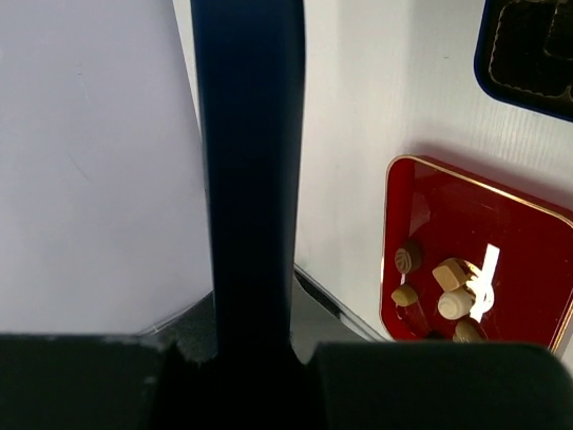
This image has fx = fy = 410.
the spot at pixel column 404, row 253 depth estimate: 408 mm
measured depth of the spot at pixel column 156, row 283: 910 mm
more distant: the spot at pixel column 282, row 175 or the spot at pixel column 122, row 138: the spot at pixel column 122, row 138
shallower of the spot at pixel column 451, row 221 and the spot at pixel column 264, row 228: the spot at pixel column 264, row 228
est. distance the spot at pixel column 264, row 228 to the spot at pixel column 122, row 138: 723 mm
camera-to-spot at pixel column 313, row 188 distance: 521 mm
